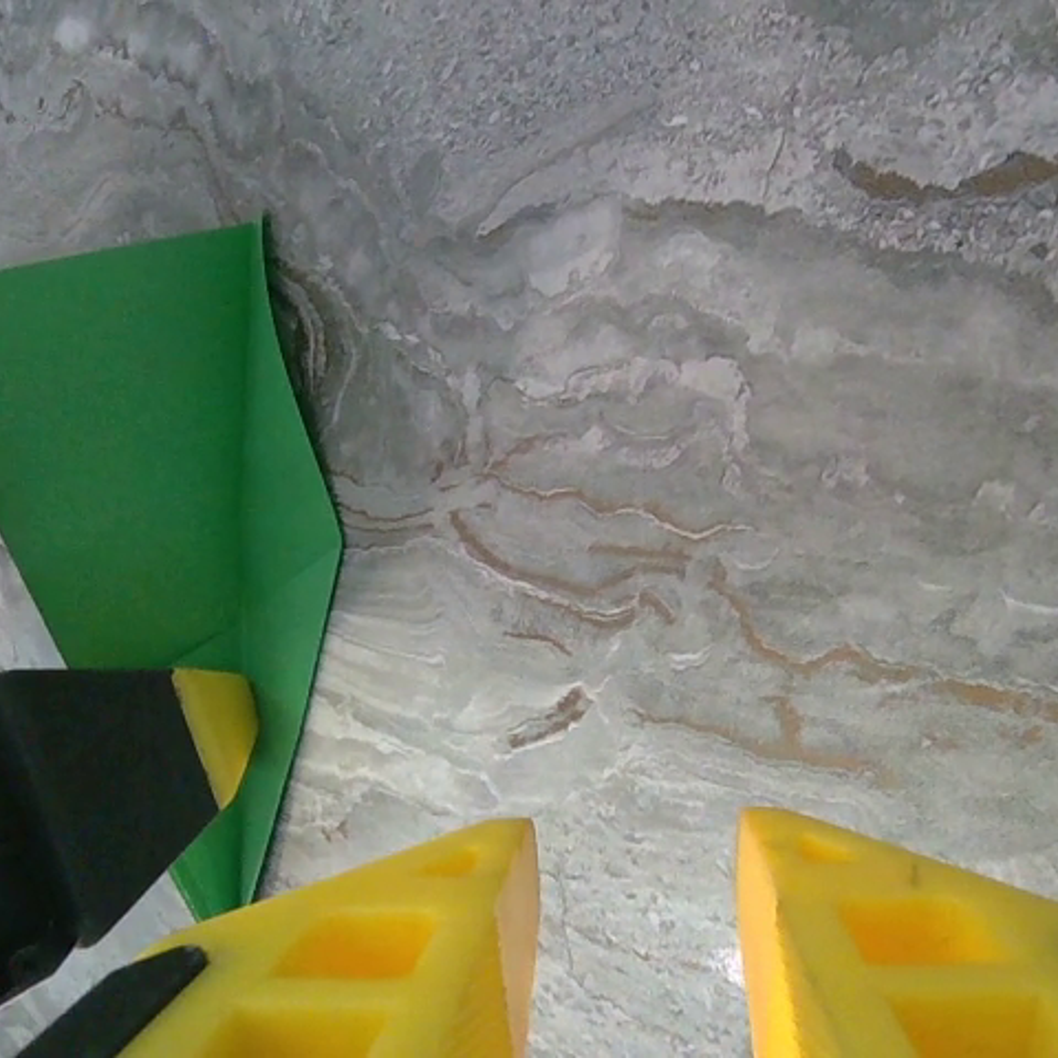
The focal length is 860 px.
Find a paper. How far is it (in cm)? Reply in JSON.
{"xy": [109, 386], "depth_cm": 22.0}
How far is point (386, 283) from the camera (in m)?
0.20
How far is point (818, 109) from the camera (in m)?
0.14
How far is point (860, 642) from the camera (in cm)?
13.2
